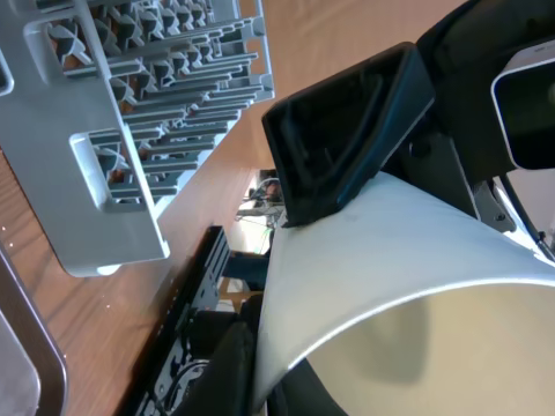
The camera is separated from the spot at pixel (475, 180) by one hundred sixty-three millimetres.
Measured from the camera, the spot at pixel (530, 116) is one hundred forty-three millimetres away.
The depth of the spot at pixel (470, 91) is one hundred fifty-two millimetres.
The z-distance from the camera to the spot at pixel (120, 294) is three hundred ninety-three millimetres.
